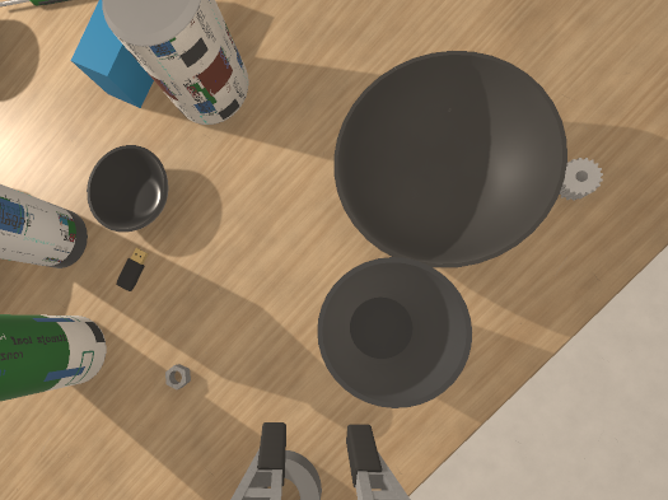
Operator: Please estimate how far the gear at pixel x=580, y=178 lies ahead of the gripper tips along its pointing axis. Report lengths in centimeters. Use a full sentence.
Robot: In the gripper's forward direction, the gap from the tips to the gear at pixel x=580, y=178 measures 21.5 cm.
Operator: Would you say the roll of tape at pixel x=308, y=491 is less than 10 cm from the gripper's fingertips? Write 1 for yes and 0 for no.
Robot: 0
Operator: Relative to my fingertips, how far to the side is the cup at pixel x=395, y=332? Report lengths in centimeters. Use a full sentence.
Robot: To be in line with the cup at pixel x=395, y=332, the fingertips should slide 7.6 cm to the right.
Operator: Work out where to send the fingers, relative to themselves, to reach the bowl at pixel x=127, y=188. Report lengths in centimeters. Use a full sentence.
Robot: Along the gripper's own axes, the bowl at pixel x=127, y=188 is offset from the fingertips by 17.2 cm to the left, 4.4 cm up and 28.1 cm forward.
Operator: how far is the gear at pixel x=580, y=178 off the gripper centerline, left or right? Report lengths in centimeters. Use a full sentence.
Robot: Relative to the jaws, the side-to-side position of the gear at pixel x=580, y=178 is 21.8 cm to the right.
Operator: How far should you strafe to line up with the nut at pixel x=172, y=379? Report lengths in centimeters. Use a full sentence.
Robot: Compared with the fingertips, the nut at pixel x=172, y=379 sits off to the side by 12.1 cm to the left.
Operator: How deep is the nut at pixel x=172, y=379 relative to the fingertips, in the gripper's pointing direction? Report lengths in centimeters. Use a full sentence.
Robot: Only counting the approach direction, the nut at pixel x=172, y=379 is forward of the fingertip plane by 19.1 cm.
